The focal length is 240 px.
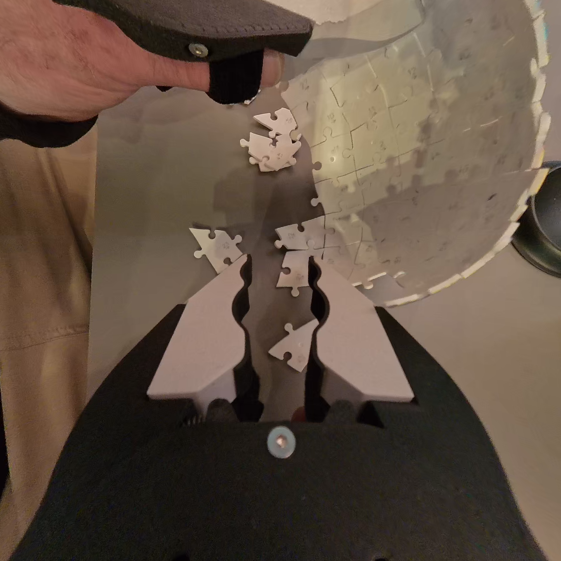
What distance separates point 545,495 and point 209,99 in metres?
0.363

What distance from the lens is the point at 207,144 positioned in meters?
0.191

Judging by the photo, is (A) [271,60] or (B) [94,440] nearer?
(B) [94,440]

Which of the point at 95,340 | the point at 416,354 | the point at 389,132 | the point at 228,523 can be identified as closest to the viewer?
the point at 228,523

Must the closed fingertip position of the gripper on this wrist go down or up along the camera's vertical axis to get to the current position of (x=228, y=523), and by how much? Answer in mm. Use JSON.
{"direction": "down", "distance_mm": 56}

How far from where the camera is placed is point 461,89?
10.7 centimetres

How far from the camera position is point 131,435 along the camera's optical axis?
54 millimetres

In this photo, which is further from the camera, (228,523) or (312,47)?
(312,47)

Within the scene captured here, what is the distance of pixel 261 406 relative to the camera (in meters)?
0.156

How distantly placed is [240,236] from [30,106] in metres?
0.115

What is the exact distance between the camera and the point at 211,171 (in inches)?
7.36

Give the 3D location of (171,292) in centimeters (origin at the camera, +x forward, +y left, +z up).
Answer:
(17.1, 7.9, -0.9)

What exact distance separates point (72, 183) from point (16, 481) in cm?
22.6

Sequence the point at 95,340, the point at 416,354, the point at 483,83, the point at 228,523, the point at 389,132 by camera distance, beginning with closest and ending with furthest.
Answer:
the point at 228,523
the point at 416,354
the point at 483,83
the point at 389,132
the point at 95,340

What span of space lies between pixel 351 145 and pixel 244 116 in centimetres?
9.7

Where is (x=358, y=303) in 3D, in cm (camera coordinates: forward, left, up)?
(9.5, -3.1, -0.9)

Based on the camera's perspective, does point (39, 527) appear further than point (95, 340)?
No

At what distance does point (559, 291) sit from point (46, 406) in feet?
1.215

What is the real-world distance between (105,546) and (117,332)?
0.157 m

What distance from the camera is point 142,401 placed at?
61 mm

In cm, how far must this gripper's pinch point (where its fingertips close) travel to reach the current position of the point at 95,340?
14.3

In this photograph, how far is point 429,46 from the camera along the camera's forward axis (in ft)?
0.344

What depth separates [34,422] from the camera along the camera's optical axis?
0.164 m

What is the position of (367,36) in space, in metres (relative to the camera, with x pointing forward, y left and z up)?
(0.087, -0.032, 0.090)

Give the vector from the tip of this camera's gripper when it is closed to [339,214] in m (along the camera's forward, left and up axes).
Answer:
(0.023, -0.043, 0.035)

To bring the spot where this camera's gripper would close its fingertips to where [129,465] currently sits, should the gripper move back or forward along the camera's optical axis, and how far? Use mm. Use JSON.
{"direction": "back", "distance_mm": 107}

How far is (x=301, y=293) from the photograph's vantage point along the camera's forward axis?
0.553ft
